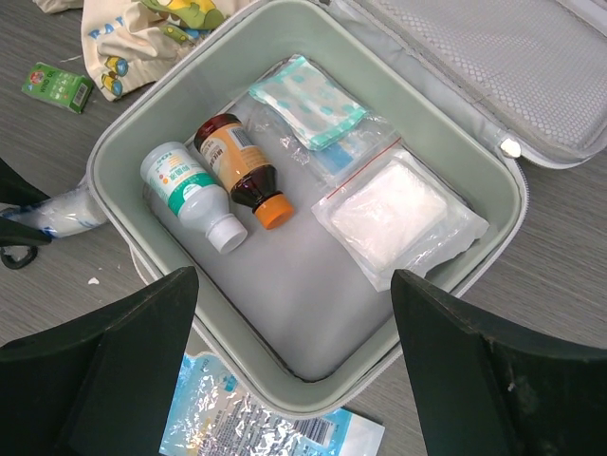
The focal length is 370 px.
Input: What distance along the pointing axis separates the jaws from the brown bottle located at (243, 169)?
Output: 14 centimeters forward.
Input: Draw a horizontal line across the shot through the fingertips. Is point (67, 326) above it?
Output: Nope.
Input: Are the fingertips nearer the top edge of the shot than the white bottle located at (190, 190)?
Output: Nope.
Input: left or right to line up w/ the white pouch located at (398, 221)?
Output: That's right.
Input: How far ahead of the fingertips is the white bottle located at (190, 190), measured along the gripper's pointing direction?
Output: Estimated 13 centimeters.
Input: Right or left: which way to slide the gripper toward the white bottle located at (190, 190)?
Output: Should be left.
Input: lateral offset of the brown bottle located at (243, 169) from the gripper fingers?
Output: Just about 4 centimeters to the left.
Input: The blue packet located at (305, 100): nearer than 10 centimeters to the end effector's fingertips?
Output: nope
